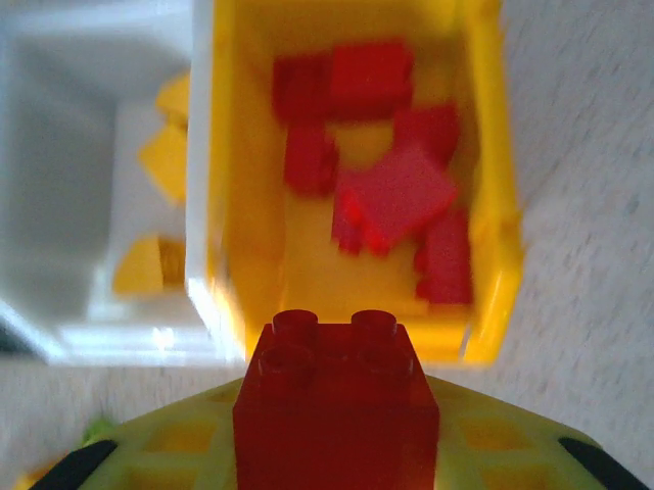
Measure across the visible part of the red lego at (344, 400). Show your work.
Physical span ~ 3.1 cm
Endpoints: (236, 400), (433, 400)
Span in the image = 433 - 236 = 197 px
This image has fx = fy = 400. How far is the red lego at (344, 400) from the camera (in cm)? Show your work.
Distance = focal length * physical span / span in the image = 400 * 3.1 / 197 = 6.3 cm
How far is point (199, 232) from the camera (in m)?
0.166
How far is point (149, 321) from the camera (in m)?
0.205
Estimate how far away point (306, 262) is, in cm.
23.3
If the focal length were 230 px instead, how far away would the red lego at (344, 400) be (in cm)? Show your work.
Distance = focal length * physical span / span in the image = 230 * 3.1 / 197 = 3.6 cm
